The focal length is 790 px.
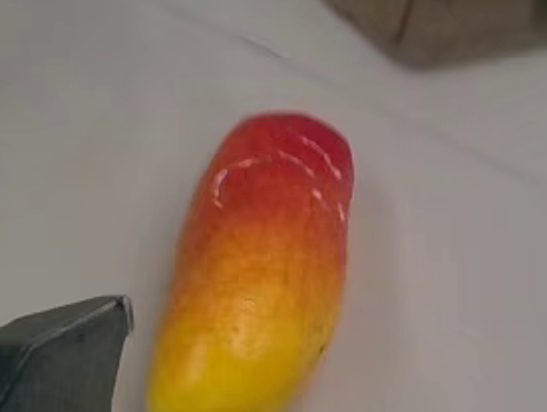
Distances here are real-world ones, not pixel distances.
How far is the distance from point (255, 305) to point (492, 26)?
0.690 ft

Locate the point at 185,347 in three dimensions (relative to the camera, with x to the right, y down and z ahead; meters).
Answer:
(-0.020, 0.034, 0.187)

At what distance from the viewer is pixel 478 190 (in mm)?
300

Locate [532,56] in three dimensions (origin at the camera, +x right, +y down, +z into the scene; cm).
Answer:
(12.7, -7.3, 38.1)

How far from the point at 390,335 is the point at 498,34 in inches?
6.90

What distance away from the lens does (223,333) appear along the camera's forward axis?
0.188m

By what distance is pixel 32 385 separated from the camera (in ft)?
0.243

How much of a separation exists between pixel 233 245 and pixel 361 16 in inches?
7.72

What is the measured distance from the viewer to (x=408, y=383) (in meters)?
0.228

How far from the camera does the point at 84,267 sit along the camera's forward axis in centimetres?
24.7

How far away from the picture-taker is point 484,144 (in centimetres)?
32.2

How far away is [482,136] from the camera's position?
327 mm

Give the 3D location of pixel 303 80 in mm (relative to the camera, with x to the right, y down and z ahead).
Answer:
(13, -52, 337)

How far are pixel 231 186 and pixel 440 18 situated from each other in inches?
5.95

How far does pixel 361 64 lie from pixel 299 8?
0.051m

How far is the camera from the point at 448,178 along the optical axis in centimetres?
30.4

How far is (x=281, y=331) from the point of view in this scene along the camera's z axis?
0.191m
